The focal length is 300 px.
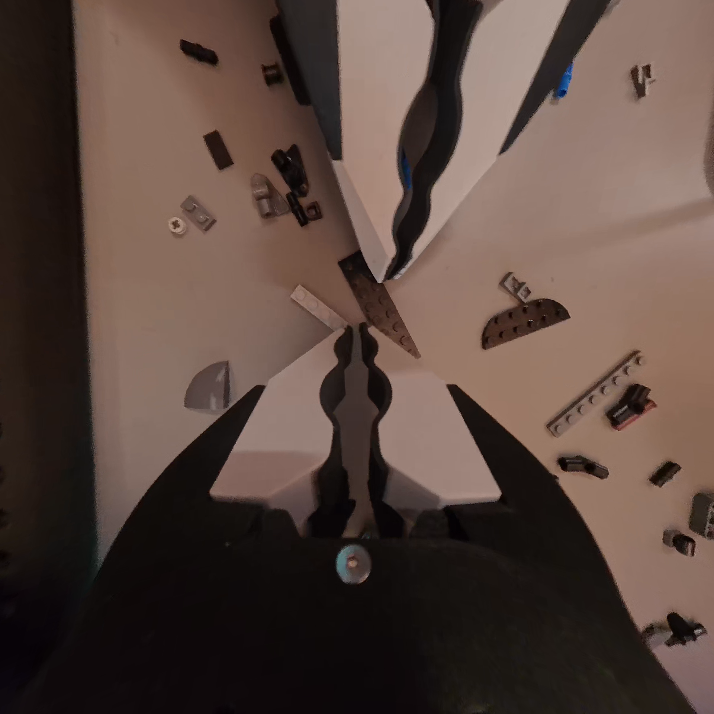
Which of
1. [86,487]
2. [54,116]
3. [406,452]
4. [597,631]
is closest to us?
[597,631]

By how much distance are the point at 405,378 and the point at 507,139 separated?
90mm

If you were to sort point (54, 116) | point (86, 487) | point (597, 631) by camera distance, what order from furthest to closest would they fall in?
point (86, 487), point (54, 116), point (597, 631)

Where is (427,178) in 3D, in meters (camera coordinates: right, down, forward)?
(0.026, -0.067, 0.112)

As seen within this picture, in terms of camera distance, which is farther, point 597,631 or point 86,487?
point 86,487

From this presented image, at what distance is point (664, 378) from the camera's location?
0.546ft

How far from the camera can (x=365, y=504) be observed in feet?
0.557

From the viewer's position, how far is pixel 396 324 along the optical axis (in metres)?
0.159

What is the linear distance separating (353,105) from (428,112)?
0.301 feet

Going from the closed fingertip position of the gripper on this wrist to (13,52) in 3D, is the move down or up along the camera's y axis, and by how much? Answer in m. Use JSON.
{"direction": "up", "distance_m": 0.116}

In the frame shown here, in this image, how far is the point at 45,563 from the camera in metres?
0.149

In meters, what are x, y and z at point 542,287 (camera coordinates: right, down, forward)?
(0.100, -0.037, 0.161)

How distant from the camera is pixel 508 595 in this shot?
0.151 ft

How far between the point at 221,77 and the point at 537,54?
5.63 inches

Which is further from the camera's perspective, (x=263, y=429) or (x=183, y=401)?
(x=183, y=401)

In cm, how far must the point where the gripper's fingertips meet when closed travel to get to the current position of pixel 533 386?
10.3

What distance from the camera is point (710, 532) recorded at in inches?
6.61

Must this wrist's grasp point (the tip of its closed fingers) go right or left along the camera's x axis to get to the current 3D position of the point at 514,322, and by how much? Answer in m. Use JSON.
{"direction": "right", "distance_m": 0.084}

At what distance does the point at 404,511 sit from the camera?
0.072 metres

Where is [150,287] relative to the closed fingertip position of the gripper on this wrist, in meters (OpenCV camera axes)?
(-0.108, -0.021, 0.004)

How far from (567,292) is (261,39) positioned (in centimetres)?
20.1

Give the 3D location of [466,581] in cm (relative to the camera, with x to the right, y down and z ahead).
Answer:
(1.7, 3.6, 4.8)

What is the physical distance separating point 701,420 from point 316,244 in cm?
23.6

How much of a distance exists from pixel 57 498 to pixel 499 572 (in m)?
0.204

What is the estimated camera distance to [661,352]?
0.165m

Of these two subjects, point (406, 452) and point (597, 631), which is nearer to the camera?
point (597, 631)

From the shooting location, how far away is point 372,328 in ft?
0.421
